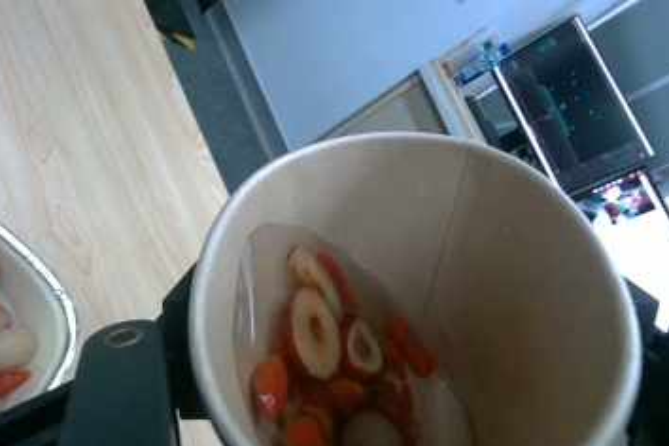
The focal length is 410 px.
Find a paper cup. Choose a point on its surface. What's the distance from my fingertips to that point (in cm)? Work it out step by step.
Where the fingertips would meet: at (386, 250), depth ≈ 11.2 cm
Paper cup: at (511, 235), depth ≈ 9.5 cm
Forward = object depth - fingertip depth = 9.5 - 11.2 = -1.7 cm
Right of the fingertips ≈ 2.7 cm
Down from the fingertips ≈ -0.5 cm
Straight-line distance = √(forward² + right² + down²) = √((-1.7)² + 2.7² + (-0.5)²) = 3.2 cm
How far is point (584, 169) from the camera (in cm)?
158.7
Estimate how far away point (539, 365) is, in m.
0.09
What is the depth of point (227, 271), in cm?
7.8
